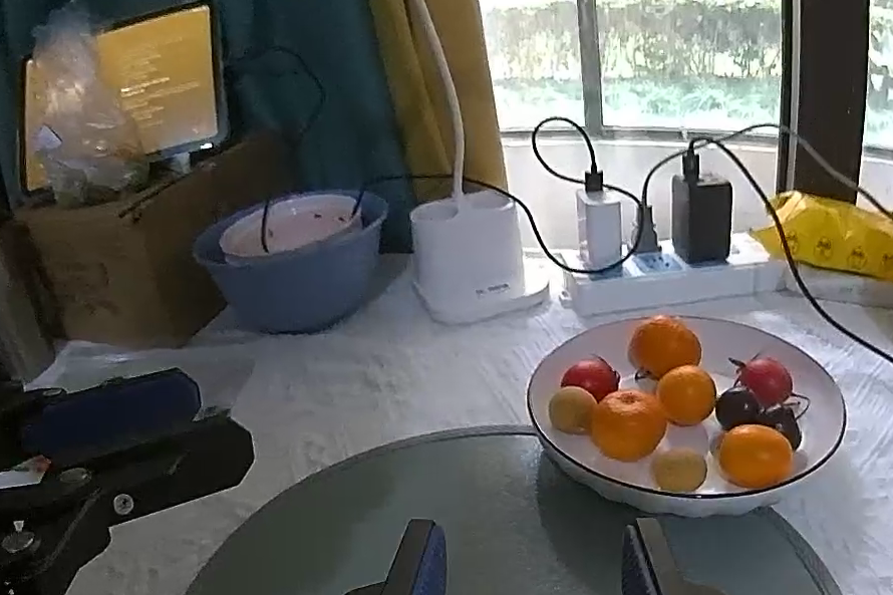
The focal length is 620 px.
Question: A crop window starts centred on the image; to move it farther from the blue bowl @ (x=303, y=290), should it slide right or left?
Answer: right

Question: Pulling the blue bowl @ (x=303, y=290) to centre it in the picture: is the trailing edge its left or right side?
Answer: left

